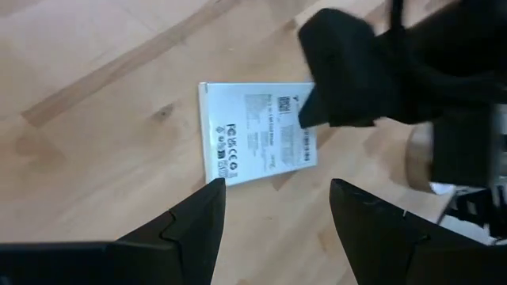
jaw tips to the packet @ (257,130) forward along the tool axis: 11.7 centimeters
